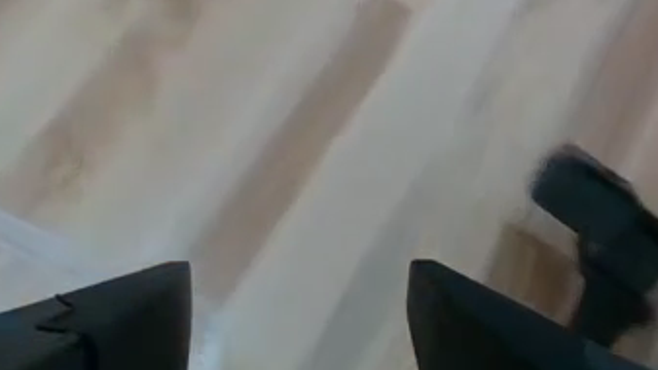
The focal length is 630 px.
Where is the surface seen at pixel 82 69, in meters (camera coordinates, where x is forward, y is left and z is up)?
(0.324, 0.132, 0.062)

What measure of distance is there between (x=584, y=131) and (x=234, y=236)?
0.191 m

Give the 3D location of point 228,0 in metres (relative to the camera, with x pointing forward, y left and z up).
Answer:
(0.352, 0.057, 0.104)

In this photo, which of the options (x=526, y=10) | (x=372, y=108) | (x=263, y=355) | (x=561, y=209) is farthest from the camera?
(x=526, y=10)

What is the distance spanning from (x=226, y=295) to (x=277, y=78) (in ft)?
0.390

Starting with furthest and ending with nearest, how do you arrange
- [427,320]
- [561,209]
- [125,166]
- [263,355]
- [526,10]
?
[526,10]
[125,166]
[263,355]
[561,209]
[427,320]

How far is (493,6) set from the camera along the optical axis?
14.61 inches

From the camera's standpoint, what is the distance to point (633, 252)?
255mm

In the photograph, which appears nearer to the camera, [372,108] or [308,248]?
[308,248]

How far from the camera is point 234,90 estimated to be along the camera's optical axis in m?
0.331

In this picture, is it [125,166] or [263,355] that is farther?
[125,166]

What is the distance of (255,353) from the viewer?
0.931 feet

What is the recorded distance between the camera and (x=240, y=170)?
315mm

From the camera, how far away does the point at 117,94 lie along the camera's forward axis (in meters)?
0.321

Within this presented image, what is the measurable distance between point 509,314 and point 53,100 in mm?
291

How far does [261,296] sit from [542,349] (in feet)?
0.745

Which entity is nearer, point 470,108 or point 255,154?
point 255,154

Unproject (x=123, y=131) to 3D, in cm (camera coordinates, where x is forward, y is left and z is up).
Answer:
(31.4, 10.6, 2.8)

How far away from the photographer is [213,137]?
1.049 feet

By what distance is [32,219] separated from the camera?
291mm

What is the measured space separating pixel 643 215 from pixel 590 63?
0.133 meters

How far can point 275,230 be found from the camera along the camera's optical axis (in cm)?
30.6

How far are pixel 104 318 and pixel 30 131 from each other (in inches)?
10.85
